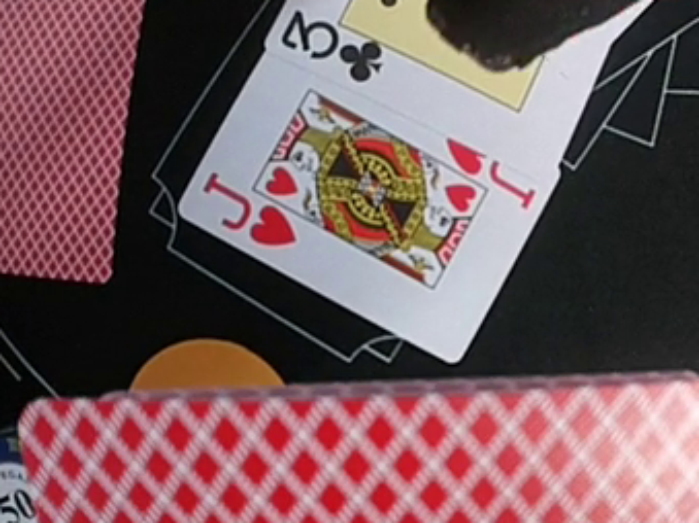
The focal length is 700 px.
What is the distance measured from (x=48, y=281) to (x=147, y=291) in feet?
0.10

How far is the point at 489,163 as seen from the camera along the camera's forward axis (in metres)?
0.19

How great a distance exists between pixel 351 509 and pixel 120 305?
0.492 ft

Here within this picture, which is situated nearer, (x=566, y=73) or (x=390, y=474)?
(x=390, y=474)

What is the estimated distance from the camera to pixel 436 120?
0.19 m

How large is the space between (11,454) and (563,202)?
16.7 cm

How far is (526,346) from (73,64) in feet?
0.50

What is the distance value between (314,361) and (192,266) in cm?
4.2

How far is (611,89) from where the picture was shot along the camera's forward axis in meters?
0.19

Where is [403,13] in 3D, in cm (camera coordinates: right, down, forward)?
(1.4, -6.9, 18.5)

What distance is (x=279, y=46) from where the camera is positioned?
0.18 m

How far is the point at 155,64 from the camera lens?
18.5 centimetres

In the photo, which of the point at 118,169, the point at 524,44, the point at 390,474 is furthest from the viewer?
the point at 118,169

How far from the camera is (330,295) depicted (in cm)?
18.8

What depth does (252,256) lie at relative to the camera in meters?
0.19

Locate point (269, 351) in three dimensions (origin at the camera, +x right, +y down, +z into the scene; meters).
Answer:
(-0.022, 0.024, 0.188)

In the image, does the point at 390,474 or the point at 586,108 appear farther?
the point at 586,108

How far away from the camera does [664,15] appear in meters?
0.19

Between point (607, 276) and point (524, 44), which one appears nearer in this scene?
point (524, 44)

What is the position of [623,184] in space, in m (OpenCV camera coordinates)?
(0.079, -0.023, 0.189)

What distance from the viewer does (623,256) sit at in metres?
0.19

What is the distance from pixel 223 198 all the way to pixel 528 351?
0.09m

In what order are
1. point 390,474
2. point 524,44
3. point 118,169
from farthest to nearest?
1. point 118,169
2. point 524,44
3. point 390,474
